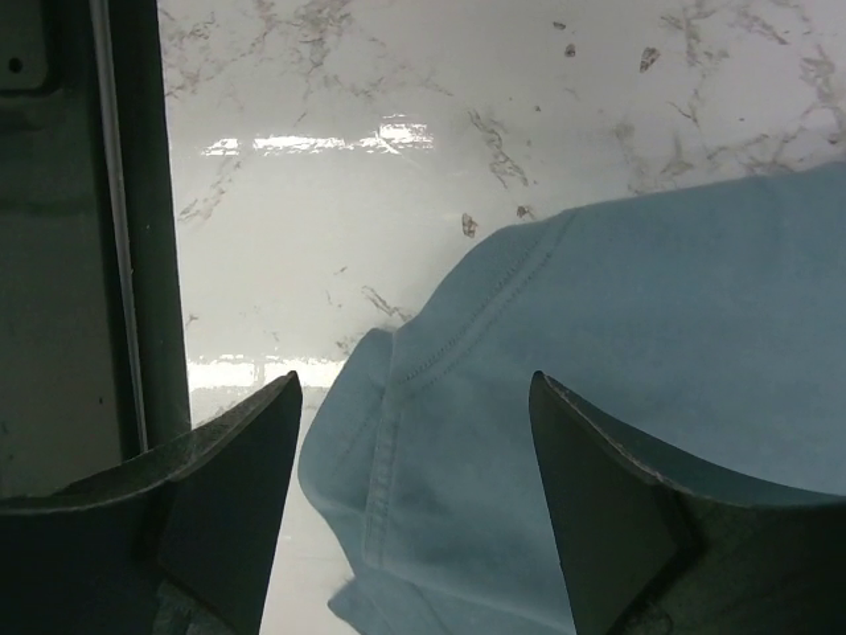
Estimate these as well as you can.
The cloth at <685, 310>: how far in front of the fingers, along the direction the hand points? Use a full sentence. The along-axis distance from the fingertips to the cloth at <685, 310> works out to 5.9 cm.
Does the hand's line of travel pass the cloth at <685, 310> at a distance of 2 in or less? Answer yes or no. no
